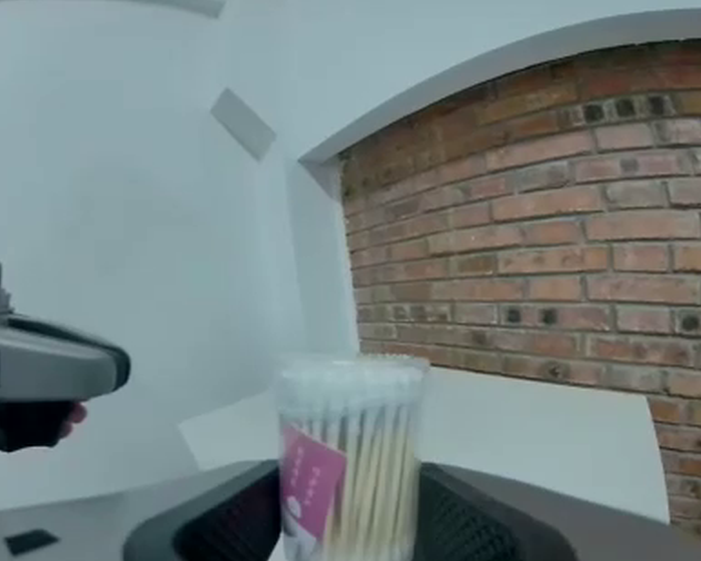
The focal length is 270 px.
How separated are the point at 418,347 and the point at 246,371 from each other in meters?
0.540

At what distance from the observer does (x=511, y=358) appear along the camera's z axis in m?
0.562

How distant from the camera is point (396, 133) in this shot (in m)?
0.756

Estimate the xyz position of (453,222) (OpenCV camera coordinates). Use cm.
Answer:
(25.1, -14.8, 66.1)

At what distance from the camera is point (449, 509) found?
59mm

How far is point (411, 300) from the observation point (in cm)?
76.3

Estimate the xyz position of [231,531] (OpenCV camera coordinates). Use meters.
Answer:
(-0.032, 0.063, 0.049)

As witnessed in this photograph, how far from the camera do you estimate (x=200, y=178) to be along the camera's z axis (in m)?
0.778

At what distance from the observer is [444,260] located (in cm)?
68.4

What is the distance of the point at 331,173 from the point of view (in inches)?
36.23

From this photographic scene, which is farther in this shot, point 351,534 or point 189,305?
point 189,305

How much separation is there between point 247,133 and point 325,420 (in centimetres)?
97.5

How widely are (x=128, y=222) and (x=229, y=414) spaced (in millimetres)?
582

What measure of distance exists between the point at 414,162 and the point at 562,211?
390 millimetres

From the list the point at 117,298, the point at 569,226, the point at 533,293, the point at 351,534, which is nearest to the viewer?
the point at 351,534

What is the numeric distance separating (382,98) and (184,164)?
0.586 meters

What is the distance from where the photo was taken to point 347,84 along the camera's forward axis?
666 millimetres

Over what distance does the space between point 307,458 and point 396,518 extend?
35 millimetres

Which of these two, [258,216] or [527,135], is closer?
[527,135]

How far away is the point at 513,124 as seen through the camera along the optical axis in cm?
53.4

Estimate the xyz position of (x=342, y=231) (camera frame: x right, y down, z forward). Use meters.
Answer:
(-0.027, -0.166, 0.933)

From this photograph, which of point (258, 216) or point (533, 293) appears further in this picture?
point (258, 216)

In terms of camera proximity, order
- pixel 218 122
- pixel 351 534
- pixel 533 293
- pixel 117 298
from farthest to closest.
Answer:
pixel 218 122 → pixel 117 298 → pixel 533 293 → pixel 351 534
